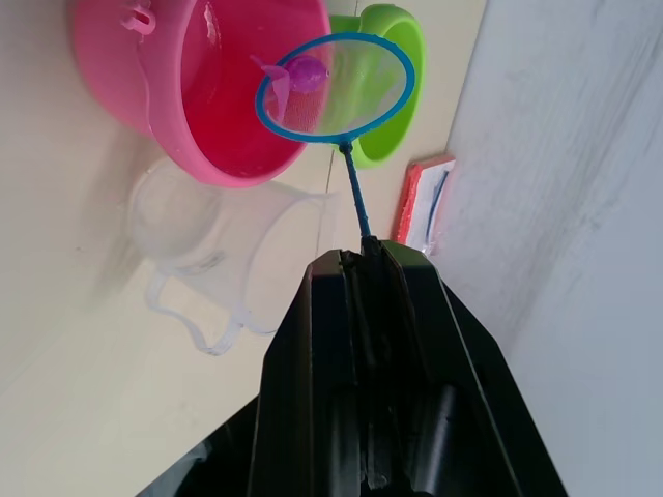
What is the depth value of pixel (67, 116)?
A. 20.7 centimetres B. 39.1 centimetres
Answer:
A
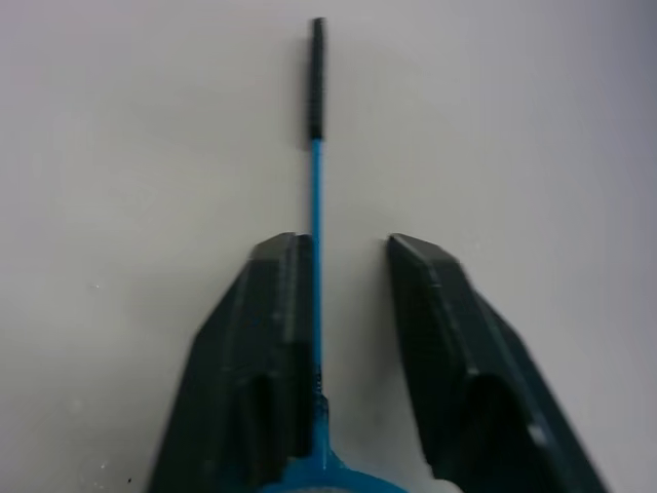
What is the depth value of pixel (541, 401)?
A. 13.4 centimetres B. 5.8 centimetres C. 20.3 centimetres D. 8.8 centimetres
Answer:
B
